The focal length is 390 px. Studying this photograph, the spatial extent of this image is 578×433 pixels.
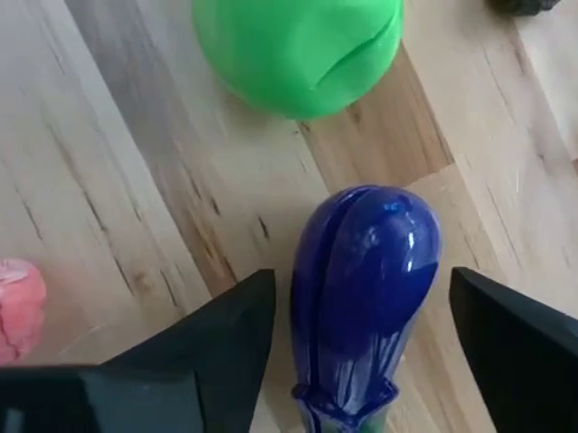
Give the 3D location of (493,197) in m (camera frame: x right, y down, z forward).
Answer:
(0.069, -0.006, 0.125)

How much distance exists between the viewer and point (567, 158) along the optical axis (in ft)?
0.424

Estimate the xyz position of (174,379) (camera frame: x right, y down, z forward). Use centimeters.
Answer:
(-1.5, 2.2, 5.4)

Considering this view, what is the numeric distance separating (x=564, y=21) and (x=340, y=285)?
5.21 inches

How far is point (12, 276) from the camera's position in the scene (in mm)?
93

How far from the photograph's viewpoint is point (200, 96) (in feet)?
0.378

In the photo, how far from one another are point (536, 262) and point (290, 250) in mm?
85

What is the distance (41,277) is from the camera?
0.331 ft

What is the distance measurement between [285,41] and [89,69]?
6.2 centimetres

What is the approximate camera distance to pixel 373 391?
8.8 centimetres

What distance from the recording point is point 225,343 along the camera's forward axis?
2.77 inches

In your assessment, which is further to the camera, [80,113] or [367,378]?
[80,113]

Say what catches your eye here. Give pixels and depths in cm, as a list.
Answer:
- glossy purple eggplant [363,289]: 8.3 cm
- green fruit [296,49]: 8.1 cm

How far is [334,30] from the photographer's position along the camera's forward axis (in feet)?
0.263

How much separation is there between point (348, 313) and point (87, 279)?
7.1 centimetres

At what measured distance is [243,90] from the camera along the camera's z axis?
9.2 cm

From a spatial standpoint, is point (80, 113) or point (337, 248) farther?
point (80, 113)
